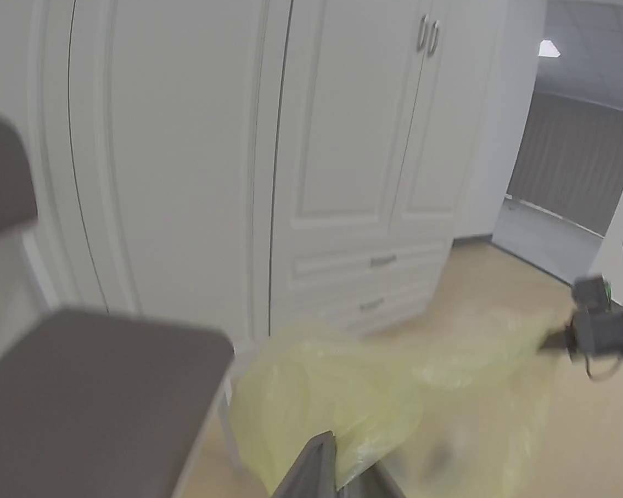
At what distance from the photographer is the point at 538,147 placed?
4.975 m

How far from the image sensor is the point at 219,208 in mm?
607

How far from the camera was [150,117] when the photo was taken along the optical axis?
0.470 meters

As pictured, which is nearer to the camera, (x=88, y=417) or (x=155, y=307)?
(x=88, y=417)

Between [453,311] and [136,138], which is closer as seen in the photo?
[136,138]

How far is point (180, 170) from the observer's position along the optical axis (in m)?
0.536

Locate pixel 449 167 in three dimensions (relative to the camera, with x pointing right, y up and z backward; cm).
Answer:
(47.0, 29.7, -91.5)

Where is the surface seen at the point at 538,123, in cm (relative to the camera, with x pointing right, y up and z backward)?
(478.1, 291.9, -485.8)

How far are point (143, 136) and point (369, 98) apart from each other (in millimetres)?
513

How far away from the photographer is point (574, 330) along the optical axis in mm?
204

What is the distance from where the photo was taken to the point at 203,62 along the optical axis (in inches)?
18.72

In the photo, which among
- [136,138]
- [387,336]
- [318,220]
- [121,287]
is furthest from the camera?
[387,336]

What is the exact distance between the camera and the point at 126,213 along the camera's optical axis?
0.512 metres

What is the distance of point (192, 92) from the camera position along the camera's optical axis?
0.489 metres

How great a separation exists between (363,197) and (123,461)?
2.487ft

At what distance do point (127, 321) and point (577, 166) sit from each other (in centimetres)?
708.5

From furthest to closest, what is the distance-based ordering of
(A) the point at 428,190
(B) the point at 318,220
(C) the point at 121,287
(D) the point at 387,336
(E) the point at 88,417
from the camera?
1. (D) the point at 387,336
2. (A) the point at 428,190
3. (B) the point at 318,220
4. (C) the point at 121,287
5. (E) the point at 88,417

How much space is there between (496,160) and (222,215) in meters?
2.310

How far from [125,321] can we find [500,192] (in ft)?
9.207

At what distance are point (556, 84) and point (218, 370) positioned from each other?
715.2cm

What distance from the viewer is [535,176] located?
5.091 meters

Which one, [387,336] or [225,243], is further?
[387,336]

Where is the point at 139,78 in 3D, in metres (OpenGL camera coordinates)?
(-0.303, 0.307, -0.433)
